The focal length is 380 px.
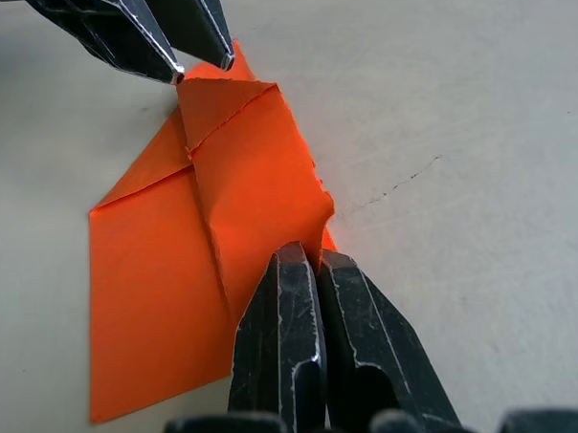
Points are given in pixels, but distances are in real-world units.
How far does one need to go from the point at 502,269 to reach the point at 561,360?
0.083 feet

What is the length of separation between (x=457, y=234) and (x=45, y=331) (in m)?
0.13

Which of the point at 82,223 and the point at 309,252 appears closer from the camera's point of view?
the point at 309,252

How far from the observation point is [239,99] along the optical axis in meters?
0.13

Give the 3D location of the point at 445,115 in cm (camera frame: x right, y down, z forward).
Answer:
(5.9, -3.8, 14.0)

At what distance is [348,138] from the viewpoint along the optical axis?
0.440 ft

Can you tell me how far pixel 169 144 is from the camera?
0.493 ft

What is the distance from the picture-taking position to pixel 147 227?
0.434ft

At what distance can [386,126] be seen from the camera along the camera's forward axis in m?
0.14

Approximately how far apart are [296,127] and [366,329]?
0.268 ft

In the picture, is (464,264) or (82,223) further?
(82,223)

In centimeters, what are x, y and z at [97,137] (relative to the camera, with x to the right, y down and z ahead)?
(-8.8, -3.6, 16.7)

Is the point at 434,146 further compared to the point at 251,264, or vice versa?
the point at 434,146

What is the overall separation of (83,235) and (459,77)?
15.7 centimetres

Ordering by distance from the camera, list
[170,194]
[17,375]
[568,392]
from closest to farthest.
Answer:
[568,392] < [17,375] < [170,194]

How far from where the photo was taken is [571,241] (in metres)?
0.11

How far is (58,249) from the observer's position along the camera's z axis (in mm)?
132

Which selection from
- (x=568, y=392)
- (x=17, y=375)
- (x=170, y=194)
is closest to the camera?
(x=568, y=392)

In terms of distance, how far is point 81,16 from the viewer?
95mm

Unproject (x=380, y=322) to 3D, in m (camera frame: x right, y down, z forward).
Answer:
(0.016, 0.019, 0.067)

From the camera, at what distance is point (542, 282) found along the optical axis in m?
0.10

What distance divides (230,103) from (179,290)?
0.220 feet
